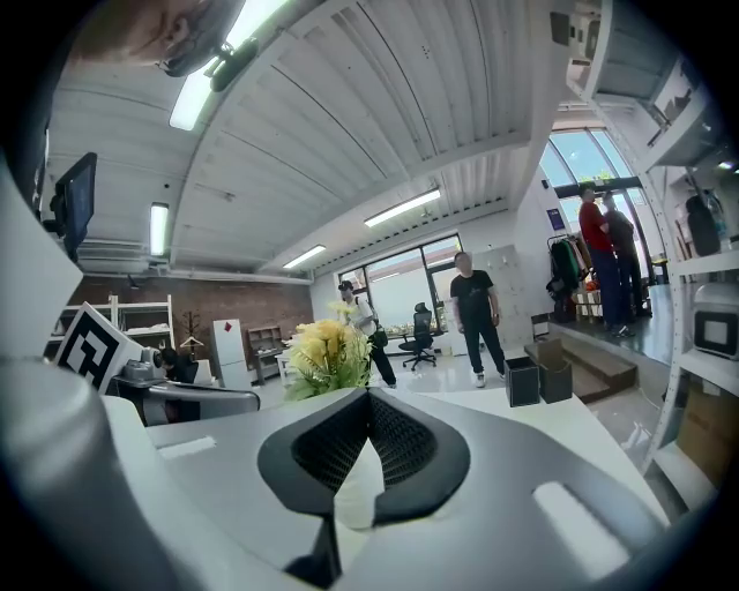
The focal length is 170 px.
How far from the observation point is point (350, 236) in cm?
362.1

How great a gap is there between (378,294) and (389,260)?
95.7 cm

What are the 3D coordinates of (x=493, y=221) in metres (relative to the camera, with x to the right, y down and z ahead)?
(2.534, -1.629, 2.930)

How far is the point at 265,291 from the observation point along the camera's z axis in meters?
4.131

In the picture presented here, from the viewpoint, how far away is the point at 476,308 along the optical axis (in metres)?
1.760

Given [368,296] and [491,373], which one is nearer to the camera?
[491,373]

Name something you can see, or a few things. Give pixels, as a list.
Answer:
- flowers (321, 352)

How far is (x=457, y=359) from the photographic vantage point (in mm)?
2791

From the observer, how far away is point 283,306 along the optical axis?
4.528 m

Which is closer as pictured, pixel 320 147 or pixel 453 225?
pixel 320 147

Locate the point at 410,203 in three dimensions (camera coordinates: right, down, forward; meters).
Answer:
(0.560, -1.322, 2.156)

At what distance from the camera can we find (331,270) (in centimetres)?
491.2

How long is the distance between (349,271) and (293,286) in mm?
1724

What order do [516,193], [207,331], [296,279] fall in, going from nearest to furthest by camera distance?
[516,193] < [207,331] < [296,279]

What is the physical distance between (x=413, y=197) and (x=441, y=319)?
2.644 metres

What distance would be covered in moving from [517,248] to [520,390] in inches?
142.15

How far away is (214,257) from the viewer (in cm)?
279.6

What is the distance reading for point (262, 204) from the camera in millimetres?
2011
